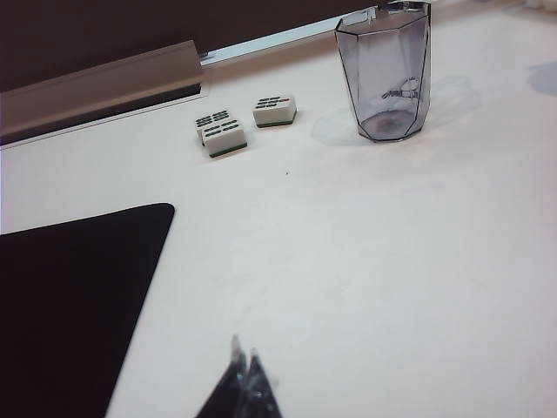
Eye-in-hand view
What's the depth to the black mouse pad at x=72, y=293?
30.4 cm
